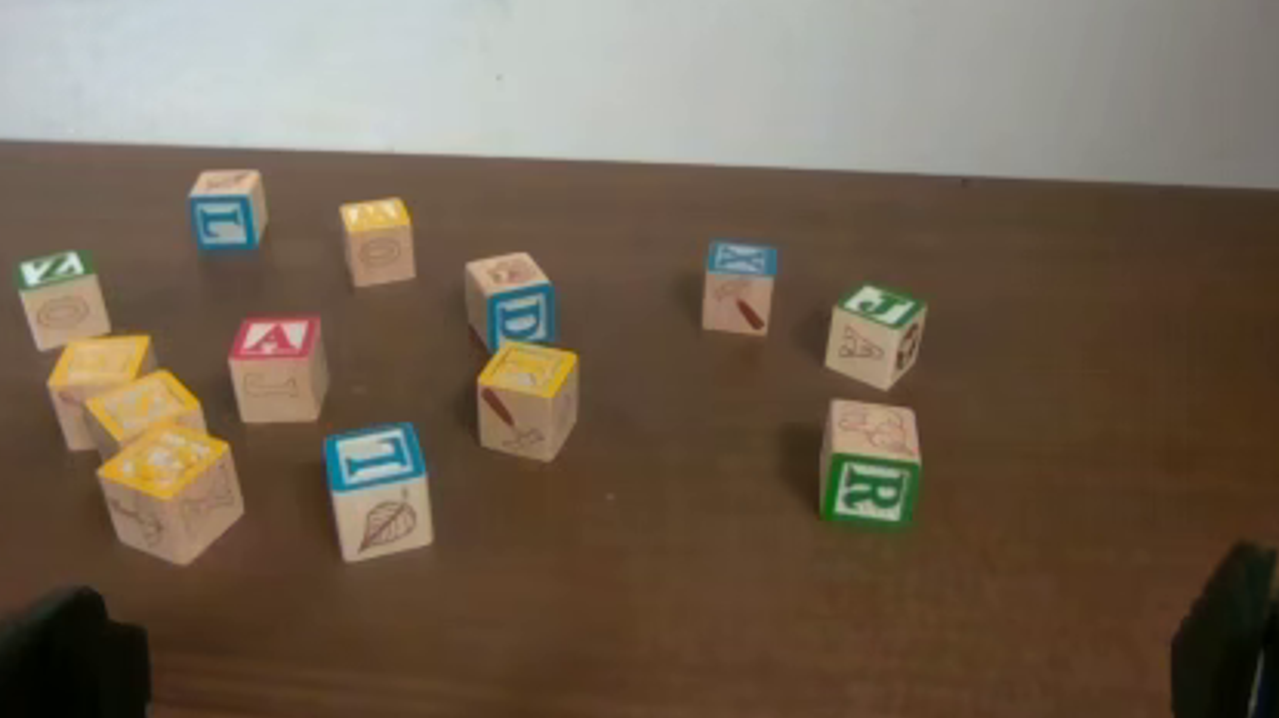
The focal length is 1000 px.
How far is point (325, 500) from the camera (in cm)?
35.6
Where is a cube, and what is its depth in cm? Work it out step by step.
Position in the image: (380, 497)
Edges: (367, 428), (391, 552)
Size in the image = sqrt((391 - 367)**2 + (552 - 428)**2) = 126 px
Real size ~ 4.2 cm
Depth = focal length * real size / size in the image = 1000 * 4.2 / 126 = 33.3 cm
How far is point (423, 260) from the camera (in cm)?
51.1
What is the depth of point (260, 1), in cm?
58.5
